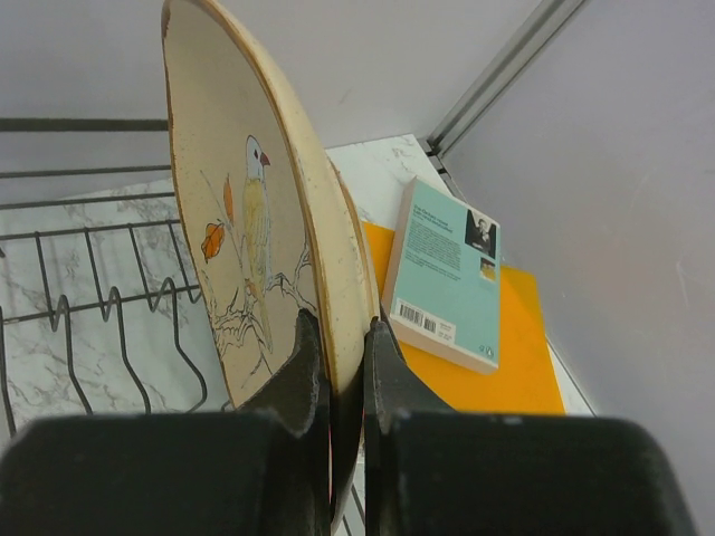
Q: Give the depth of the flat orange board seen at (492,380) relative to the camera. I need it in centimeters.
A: 44.6
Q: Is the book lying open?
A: No, it's closed.
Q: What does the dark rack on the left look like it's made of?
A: It looks like it's made of metal wire.
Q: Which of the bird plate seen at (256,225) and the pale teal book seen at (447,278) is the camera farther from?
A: pale teal book
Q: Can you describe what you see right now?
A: My gripper is around the edge of a cream plate with a bird drawn on it, with a dark wire rack to the left and a pale teal book lying on something flat and orange behind it.
